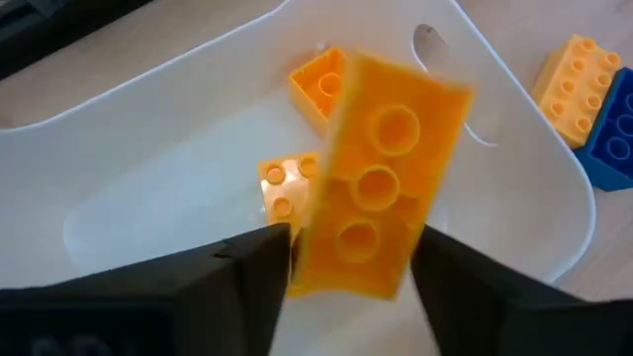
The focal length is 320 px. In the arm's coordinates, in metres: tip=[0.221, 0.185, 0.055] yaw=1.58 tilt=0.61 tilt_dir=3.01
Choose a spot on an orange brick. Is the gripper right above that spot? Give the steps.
Orange brick: pixel (381, 193)
Going straight down, the gripper lands at: (349, 236)
Offset right in the image ≈ 0.004 m
Offset up in the image ≈ 0.010 m
Image right, in the arm's axes = (cos(yaw), sin(yaw)) = (cos(1.58), sin(1.58)) = (-0.009, 1.000)
Image up, in the arm's axes = (-sin(yaw), cos(yaw)) = (-1.000, -0.009)
Move = offset right × image right + offset up × image up = 0.004 × (-0.009, 1.000) + 0.010 × (-1.000, -0.009) = (-0.010, 0.004) m
New position = tip + move = (0.221, 0.185) + (-0.010, 0.004) = (0.211, 0.189) m
Distance to move = √((-0.010)² + 0.004²) = 0.011 m
Lined up (within 0.02 m)? 0.011 < 0.02, so yes
